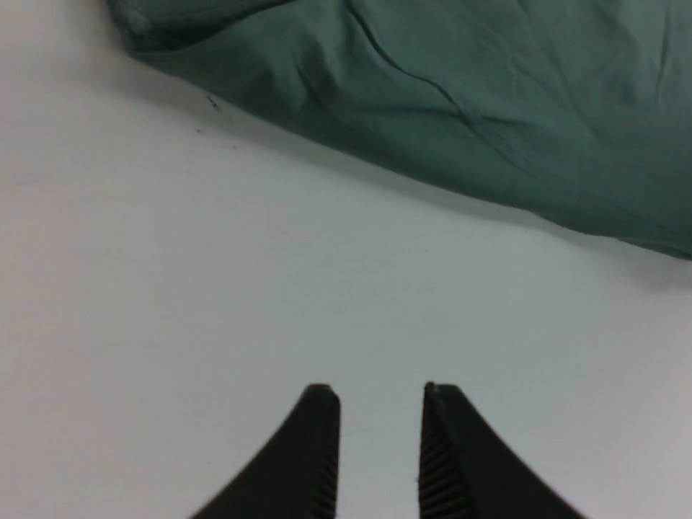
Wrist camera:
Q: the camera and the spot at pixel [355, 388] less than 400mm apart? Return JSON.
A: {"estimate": true}
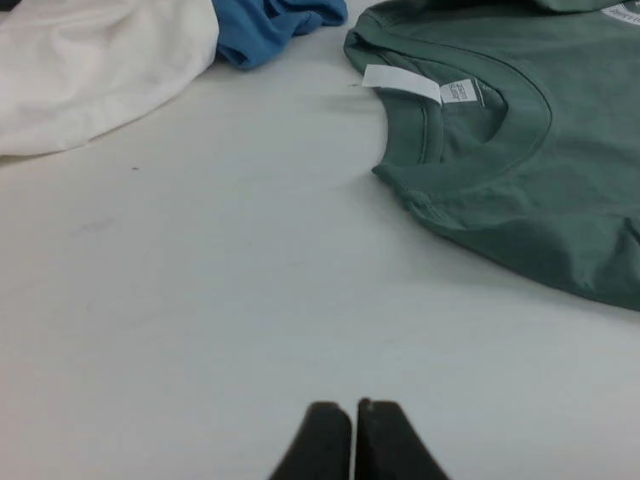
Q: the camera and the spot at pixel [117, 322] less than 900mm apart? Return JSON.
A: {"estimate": true}
